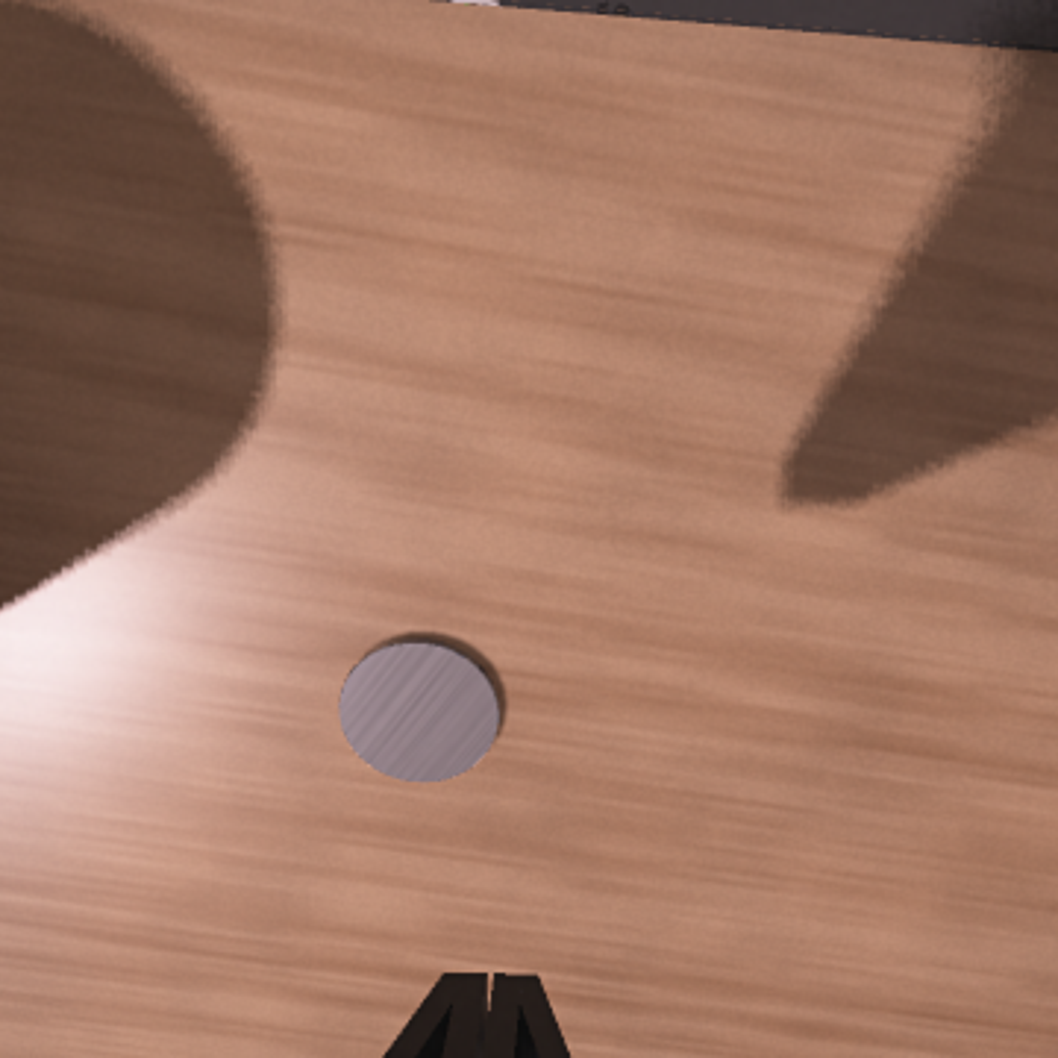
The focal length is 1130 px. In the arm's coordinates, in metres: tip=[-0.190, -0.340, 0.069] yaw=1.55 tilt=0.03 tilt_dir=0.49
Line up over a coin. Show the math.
Coin: at (418, 709)
Spot straight below the gripper: (525, 685)
Offset right in the picture ≈ -0.017 m
Offset up in the picture ≈ -0.004 m
Picture right, in the arm's axes = (cos(yaw), sin(yaw)) = (cos(1.55), sin(1.55)) = (0.021, 1.000)
Picture up, in the arm's axes = (-sin(yaw), cos(yaw)) = (-1.000, 0.021)
Move = offset right × picture right + offset up × picture up = -0.017 × (0.021, 1.000) + (-0.004) × (-1.000, 0.021) = (0.004, -0.017) m
New position = tip + move = (-0.190, -0.340) + (0.004, -0.017) = (-0.186, -0.357) m
Length of the move = √(0.004² + (-0.017)²) = 0.017 m
Lined up before the move (within 0.02 m)? 0.017 < 0.02, so yes
